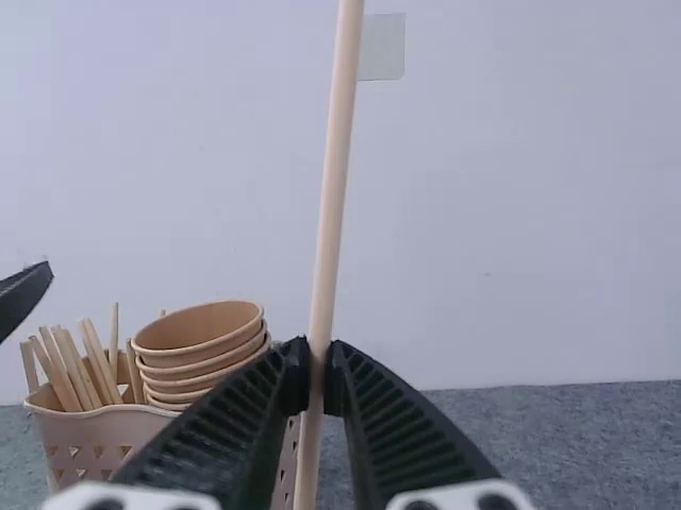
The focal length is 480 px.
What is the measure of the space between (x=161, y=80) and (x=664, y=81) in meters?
0.477

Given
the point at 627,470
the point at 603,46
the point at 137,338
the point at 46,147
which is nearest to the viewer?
the point at 137,338

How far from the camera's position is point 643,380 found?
521 millimetres

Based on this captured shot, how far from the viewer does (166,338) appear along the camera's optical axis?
0.302 metres

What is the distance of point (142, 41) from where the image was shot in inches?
18.57

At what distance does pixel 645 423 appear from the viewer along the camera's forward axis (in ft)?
1.426

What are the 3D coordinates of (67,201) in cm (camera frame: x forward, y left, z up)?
(53.6, 31.5, 6.1)

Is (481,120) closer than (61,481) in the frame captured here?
No

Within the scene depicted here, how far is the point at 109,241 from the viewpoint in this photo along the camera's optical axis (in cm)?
54.6

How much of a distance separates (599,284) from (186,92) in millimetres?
464

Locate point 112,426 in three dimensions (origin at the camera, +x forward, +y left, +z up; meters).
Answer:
(0.268, 0.133, -0.095)

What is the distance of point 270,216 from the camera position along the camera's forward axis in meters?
0.515

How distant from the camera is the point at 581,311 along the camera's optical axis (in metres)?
0.508

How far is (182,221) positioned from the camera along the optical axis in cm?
52.8

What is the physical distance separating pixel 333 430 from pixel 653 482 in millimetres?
268

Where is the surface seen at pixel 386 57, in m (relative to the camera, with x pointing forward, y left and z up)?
(0.452, -0.033, 0.186)

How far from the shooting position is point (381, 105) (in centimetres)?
46.8

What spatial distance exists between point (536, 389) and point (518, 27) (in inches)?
14.02

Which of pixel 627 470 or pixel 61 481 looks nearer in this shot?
pixel 61 481

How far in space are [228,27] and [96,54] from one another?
141 mm

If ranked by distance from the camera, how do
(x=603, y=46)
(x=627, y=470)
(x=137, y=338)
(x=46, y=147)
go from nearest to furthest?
(x=137, y=338) < (x=627, y=470) < (x=603, y=46) < (x=46, y=147)

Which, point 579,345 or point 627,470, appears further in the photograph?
point 579,345

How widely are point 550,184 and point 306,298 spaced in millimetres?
281
